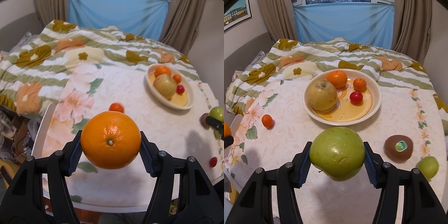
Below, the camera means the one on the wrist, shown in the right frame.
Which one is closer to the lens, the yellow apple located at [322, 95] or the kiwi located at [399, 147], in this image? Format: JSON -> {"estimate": "kiwi"}
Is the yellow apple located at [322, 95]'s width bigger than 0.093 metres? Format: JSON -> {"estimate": false}
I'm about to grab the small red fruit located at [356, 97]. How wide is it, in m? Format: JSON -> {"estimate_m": 0.032}
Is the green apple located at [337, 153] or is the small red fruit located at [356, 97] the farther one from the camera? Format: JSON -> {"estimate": "small red fruit"}
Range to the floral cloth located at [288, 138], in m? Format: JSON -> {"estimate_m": 0.231}
